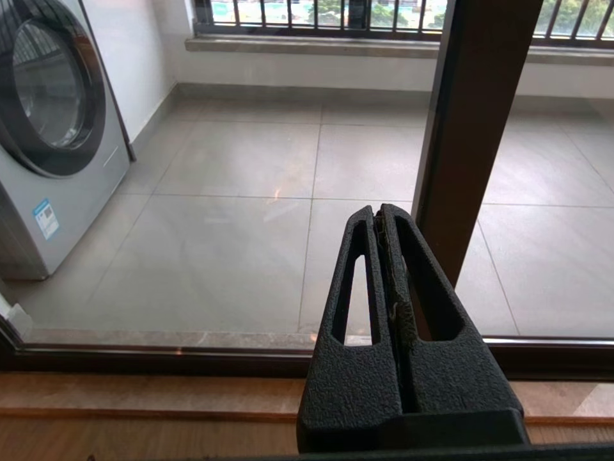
### Is pixel (444, 168) more remote from the camera than pixel (87, 396)? Yes or no?
no

### What's the 3D distance pixel (444, 168) to the floor track at (126, 359)? Reply in plain English.
The 3D distance between pixel (444, 168) and the floor track at (126, 359) comes to 32 inches.

### Find out if the floor track at (126, 359) is farther than 20 inches from the camera
Yes or no?
yes

### Tell me the distance from the camera to pixel (226, 376). Reply in plain English.
In this image, the depth of pixel (226, 376) is roughly 37 inches.

### How far back from the lens is pixel (5, 399)? Reply in plain English.
As far as I can tell, pixel (5, 399) is 38 inches from the camera.

### How far does pixel (217, 441) lie from the point of view of this shot? Reply in plain English.
From the viewpoint of this photo, pixel (217, 441) is 34 inches away.

### Kindly provide the distance between pixel (226, 376) and pixel (217, 441). Reply in plain English.
Taking depth into account, pixel (226, 376) and pixel (217, 441) are 5 inches apart.

### How far is pixel (222, 376) from pixel (61, 442)? Reply in plain English.
The segment joining pixel (222, 376) and pixel (61, 442) has a length of 13 inches.

